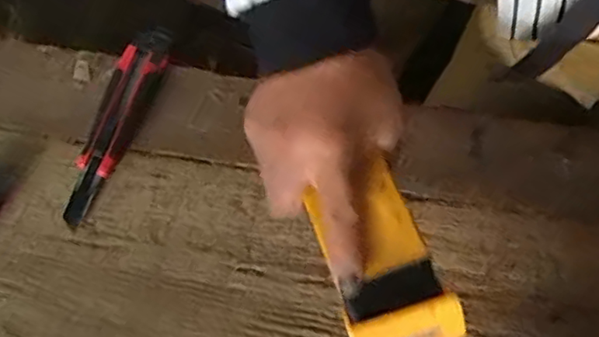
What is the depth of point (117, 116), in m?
0.495
